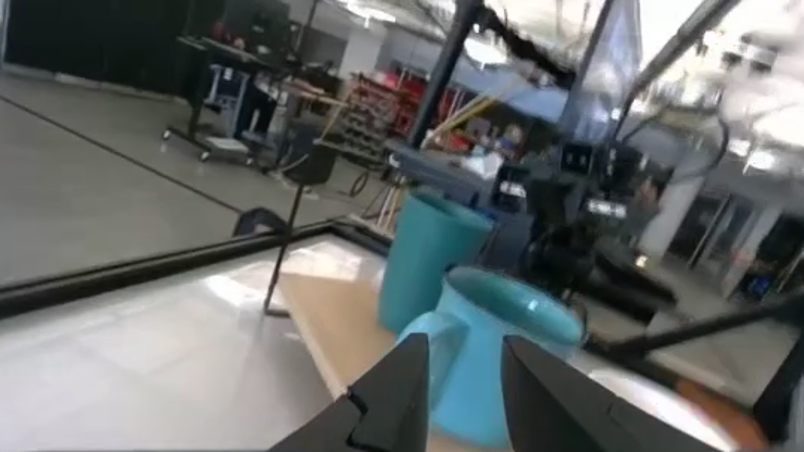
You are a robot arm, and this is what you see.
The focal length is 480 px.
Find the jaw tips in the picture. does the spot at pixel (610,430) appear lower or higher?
Lower.
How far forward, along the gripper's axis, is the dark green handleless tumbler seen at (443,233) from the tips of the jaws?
28.4 centimetres.
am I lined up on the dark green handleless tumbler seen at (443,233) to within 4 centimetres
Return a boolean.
False
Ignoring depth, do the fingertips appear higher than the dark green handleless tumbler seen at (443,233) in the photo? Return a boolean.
False.
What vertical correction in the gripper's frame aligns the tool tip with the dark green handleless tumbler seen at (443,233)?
Down by 5.1 centimetres.
